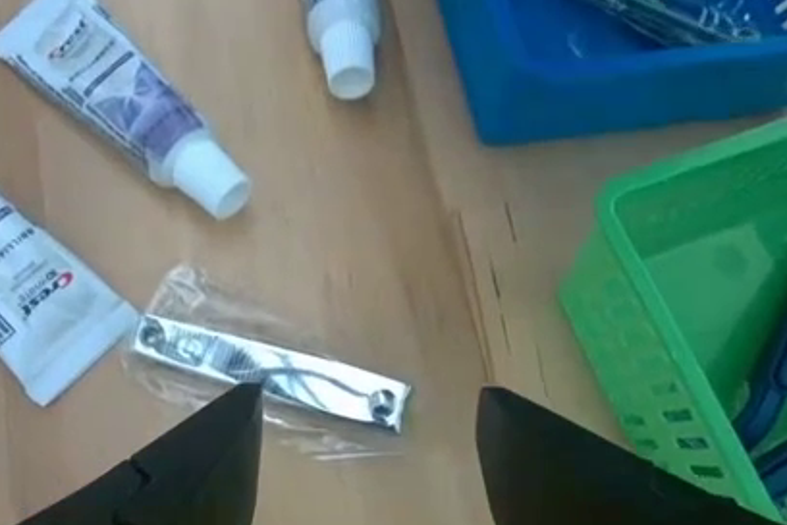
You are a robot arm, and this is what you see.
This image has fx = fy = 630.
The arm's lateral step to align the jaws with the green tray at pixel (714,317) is 114 mm to the right.
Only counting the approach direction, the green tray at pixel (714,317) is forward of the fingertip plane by 88 mm.
